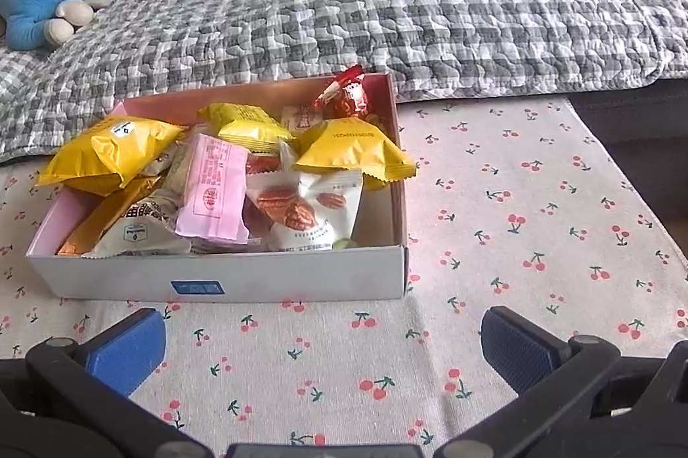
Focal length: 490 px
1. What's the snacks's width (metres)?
0.03
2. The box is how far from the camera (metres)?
0.28
